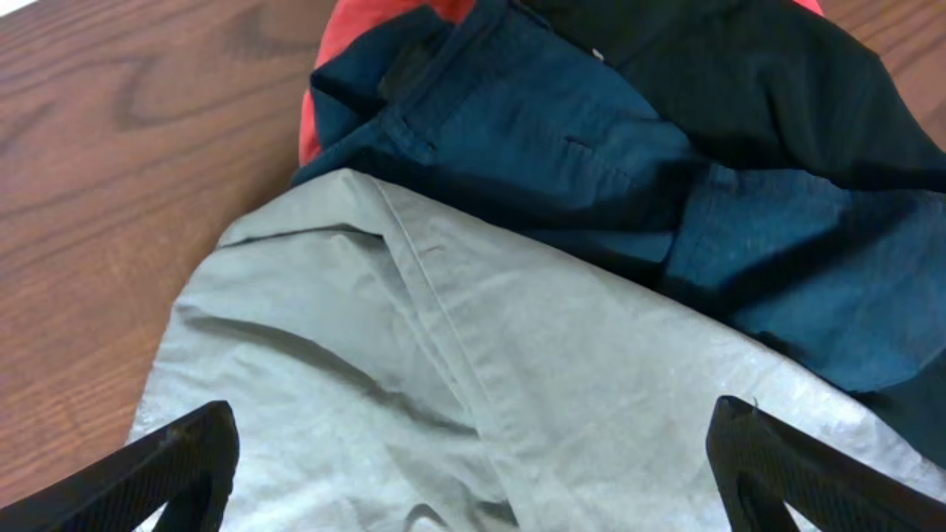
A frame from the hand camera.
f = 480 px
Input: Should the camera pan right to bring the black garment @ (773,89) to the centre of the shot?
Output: yes
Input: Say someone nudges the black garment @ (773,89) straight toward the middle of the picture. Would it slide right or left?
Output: left
